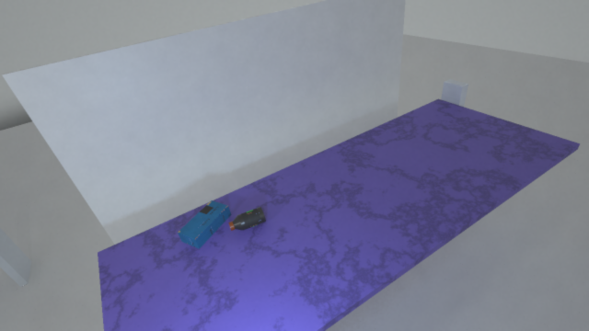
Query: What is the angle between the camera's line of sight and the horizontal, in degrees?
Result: 34
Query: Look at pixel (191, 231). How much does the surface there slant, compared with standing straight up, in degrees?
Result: 89
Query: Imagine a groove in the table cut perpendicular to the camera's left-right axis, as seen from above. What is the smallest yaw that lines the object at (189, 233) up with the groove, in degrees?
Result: 33
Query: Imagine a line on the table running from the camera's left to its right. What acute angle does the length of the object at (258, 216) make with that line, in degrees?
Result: 23
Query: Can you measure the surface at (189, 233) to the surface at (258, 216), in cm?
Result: 23.1
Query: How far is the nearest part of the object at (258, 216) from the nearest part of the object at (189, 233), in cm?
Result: 4.5
